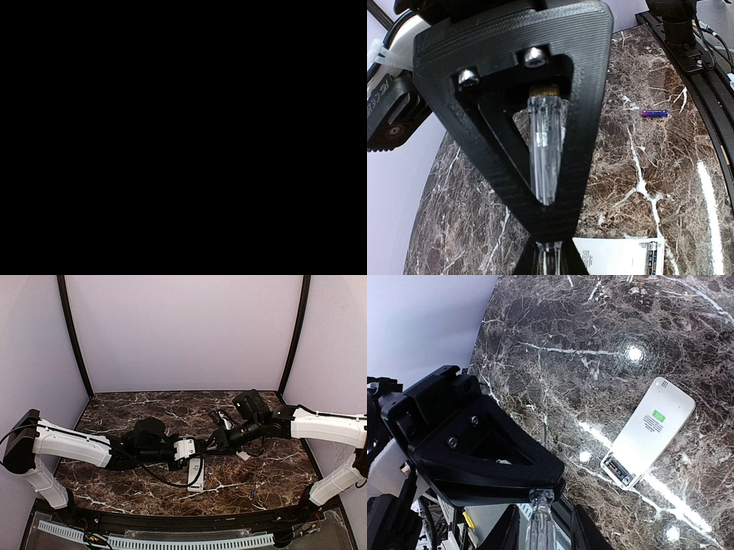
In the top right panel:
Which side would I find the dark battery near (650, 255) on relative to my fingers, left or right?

That's right.

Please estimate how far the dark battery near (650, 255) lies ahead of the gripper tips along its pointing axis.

3.8 cm along the approach axis.

